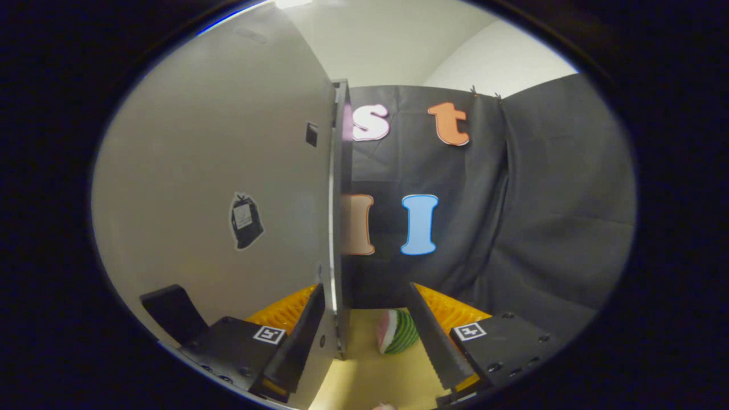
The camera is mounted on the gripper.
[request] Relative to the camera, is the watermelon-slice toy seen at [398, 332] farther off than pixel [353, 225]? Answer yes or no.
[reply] no
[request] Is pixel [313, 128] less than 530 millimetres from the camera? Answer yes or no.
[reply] yes
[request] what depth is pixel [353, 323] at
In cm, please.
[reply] 67.5 centimetres
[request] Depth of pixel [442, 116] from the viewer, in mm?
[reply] 694 millimetres
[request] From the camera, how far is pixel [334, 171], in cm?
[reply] 35.1 centimetres
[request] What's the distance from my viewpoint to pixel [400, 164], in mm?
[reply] 751 millimetres
